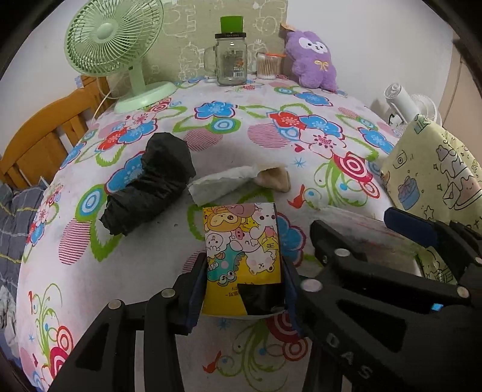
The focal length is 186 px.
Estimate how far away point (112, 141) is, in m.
0.237
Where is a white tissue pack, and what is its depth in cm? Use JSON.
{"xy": [222, 183], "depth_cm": 14.5}
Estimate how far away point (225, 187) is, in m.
0.149
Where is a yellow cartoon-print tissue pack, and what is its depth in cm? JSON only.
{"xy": [241, 250], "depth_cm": 10.4}
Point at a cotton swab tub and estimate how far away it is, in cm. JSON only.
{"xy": [266, 65], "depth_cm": 37.9}
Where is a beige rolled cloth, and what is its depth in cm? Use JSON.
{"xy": [276, 179], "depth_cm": 15.6}
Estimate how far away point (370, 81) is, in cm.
47.7
